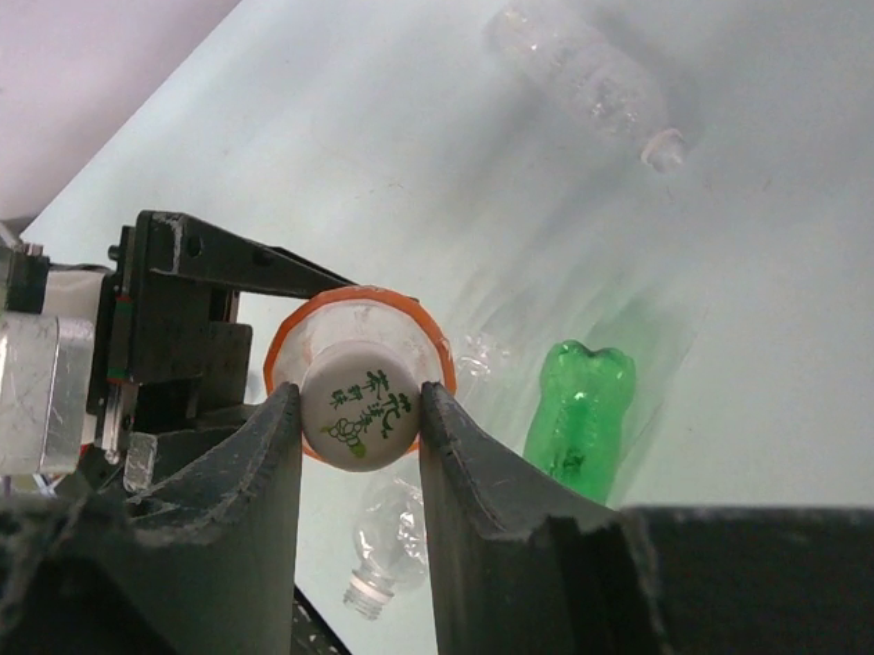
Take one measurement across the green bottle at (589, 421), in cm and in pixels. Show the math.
True size ~ 5.2 cm
Edges: (538, 410), (621, 428)
Apparent size = sqrt((621 - 538)**2 + (428 - 410)**2) = 85 px
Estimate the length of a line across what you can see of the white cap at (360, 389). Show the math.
True size ~ 3.1 cm
Edges: (360, 341), (360, 470)
Apparent size = 470 - 341 = 129 px
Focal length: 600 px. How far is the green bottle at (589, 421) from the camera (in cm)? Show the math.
Distance from the camera = focal length * true size / apparent size = 600 * 5.2 / 85 = 36.7 cm
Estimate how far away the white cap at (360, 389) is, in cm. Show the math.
Distance from the camera = focal length * true size / apparent size = 600 * 3.1 / 129 = 14.4 cm
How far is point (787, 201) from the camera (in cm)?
43.7
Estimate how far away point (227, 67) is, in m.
0.705
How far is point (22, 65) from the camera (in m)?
0.665
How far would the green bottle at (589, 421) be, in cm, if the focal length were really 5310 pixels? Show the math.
Distance from the camera = focal length * true size / apparent size = 5310 * 5.2 / 85 = 324.8 cm
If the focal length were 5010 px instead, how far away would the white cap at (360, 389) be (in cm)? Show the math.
Distance from the camera = focal length * true size / apparent size = 5010 * 3.1 / 129 = 120.4 cm
